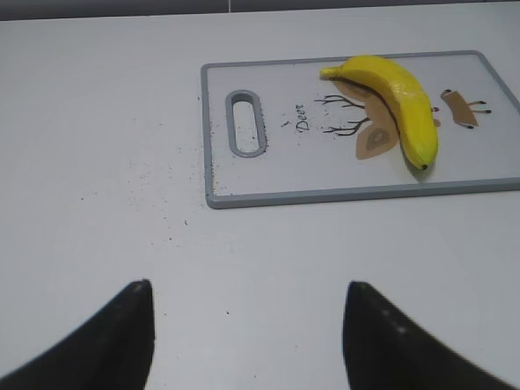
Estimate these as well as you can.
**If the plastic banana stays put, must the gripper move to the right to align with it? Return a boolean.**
True

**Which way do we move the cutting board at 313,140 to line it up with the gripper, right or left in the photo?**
Left.

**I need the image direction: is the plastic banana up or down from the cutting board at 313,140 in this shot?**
Up.

